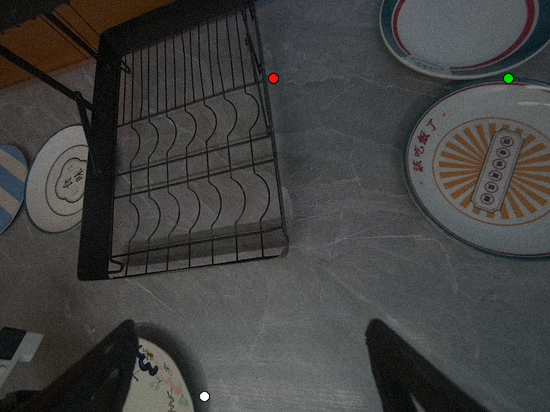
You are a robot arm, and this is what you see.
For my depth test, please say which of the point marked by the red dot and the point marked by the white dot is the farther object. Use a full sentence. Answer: Between the point marked by the red dot and the point marked by the white dot, the more distant from the lens is the point marked by the red dot.
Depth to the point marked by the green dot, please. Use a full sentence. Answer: The z-distance from the camera to the point marked by the green dot is 30.4 centimetres.
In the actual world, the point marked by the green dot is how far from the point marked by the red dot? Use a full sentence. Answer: As the crow flies, the point marked by the green dot to the point marked by the red dot is 29.9 centimetres.
